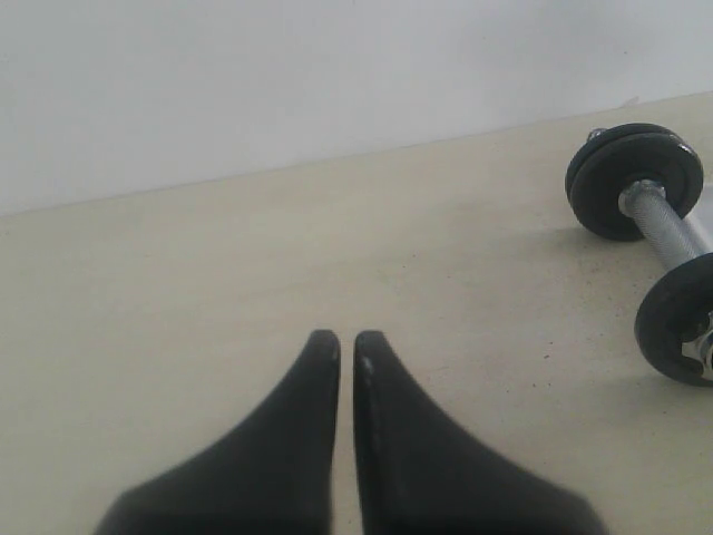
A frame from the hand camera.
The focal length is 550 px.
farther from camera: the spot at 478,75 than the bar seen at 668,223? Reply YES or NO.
YES
